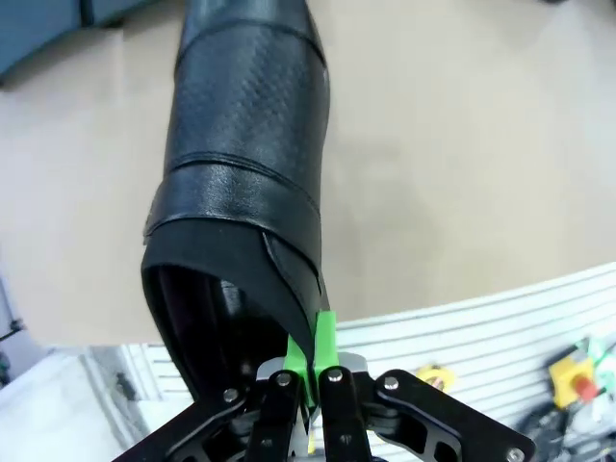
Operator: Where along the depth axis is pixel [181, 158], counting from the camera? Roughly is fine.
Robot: 125 millimetres.
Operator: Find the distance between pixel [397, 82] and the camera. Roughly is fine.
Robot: 294 millimetres.
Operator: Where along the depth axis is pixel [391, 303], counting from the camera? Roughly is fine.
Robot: 339 millimetres.
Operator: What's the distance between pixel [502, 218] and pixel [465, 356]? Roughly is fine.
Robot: 276 millimetres.
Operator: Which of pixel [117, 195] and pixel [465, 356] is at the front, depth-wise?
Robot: Pixel [117, 195].
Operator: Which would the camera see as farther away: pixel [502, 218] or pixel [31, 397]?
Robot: Pixel [31, 397].
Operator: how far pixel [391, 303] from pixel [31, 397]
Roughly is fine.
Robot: 1589 millimetres.
